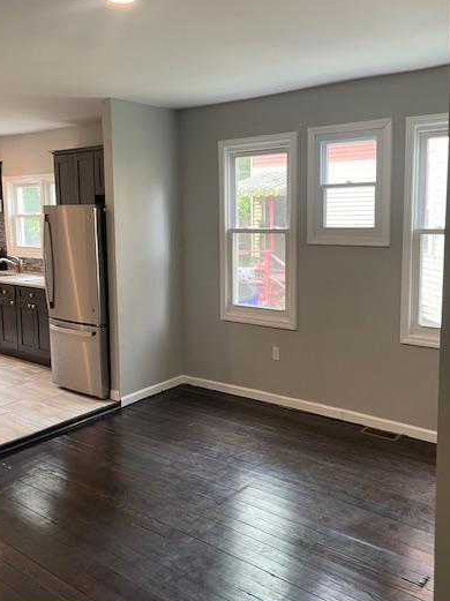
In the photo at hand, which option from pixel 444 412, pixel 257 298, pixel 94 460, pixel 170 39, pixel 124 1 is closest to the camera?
pixel 444 412

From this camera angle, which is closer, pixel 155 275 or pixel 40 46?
pixel 40 46

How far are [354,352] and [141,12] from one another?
279 cm

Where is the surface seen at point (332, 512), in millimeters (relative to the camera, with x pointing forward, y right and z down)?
(2966, 602, 1180)

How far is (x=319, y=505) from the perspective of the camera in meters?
3.04

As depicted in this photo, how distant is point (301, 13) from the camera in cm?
246

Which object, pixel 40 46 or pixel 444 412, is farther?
pixel 40 46

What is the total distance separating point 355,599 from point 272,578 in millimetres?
375

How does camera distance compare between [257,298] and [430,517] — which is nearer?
[430,517]

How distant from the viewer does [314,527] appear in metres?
2.83

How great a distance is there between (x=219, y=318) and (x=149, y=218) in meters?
1.11

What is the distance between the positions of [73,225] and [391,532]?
10.9 feet

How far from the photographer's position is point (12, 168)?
262 inches

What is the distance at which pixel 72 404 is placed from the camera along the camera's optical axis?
4.60 meters

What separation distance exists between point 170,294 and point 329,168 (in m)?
1.90

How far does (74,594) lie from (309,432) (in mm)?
2124

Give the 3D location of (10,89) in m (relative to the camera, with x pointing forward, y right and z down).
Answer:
(3.97, -1.61, -1.60)

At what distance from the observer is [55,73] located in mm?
3513

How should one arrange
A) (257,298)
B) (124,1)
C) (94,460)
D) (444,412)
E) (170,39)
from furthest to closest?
(257,298) > (94,460) > (170,39) > (124,1) > (444,412)

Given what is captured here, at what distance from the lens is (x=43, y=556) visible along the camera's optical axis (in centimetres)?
264

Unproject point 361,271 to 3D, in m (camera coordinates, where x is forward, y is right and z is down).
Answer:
(3.95, 1.04, -0.22)

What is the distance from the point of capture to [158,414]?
4.48 metres

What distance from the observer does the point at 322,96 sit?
156 inches
